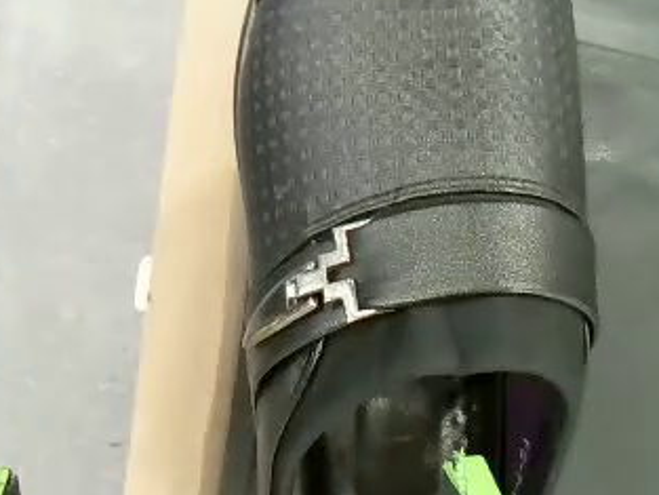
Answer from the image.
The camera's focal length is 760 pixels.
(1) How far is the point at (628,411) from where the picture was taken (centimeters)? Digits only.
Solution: 27.1
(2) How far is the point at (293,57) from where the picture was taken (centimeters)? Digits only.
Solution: 19.1
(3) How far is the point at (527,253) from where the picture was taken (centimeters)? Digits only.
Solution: 16.2
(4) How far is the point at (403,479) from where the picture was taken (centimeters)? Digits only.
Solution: 21.7
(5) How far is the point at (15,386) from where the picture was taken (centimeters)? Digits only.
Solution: 114.3
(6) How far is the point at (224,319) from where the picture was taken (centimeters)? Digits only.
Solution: 32.5
